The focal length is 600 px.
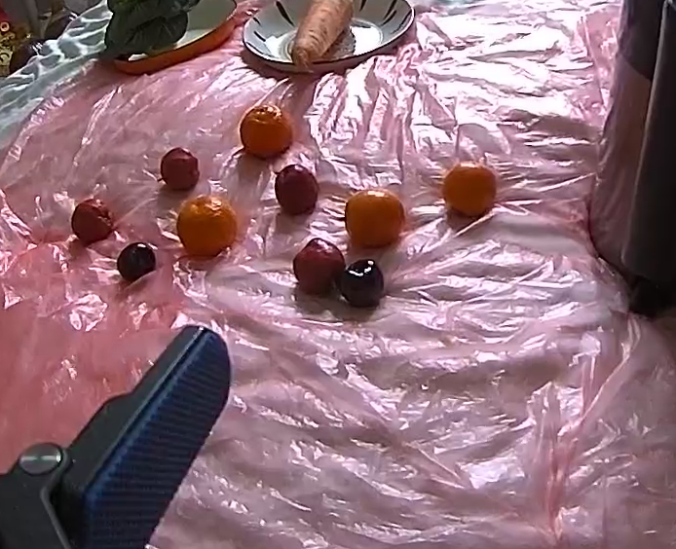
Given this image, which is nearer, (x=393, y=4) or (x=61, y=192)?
(x=61, y=192)

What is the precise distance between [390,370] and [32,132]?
0.47 m

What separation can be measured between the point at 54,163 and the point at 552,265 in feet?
1.48

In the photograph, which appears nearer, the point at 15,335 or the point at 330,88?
the point at 15,335

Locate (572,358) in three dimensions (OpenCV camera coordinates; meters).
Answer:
(0.123, 0.049, 0.304)

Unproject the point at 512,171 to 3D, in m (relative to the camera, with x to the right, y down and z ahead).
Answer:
(0.129, -0.075, 0.426)

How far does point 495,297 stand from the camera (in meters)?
0.35

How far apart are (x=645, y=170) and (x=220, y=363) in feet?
0.64

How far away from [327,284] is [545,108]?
0.792 feet

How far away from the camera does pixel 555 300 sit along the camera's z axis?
341mm

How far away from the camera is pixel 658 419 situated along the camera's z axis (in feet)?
0.87

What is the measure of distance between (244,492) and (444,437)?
10.2 centimetres

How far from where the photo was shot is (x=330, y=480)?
280 mm

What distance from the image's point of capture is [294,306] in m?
0.37

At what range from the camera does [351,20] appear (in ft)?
2.19

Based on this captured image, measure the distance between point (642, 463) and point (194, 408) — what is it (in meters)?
0.23

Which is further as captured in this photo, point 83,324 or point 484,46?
point 484,46

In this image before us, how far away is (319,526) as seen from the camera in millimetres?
264

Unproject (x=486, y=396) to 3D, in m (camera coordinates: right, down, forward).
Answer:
(0.073, 0.064, 0.297)

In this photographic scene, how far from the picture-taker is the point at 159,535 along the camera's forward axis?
27.0cm

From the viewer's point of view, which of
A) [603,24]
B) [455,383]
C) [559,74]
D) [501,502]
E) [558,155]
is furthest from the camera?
[603,24]

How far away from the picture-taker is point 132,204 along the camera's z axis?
0.47m

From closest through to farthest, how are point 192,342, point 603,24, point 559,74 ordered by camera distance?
point 192,342
point 559,74
point 603,24
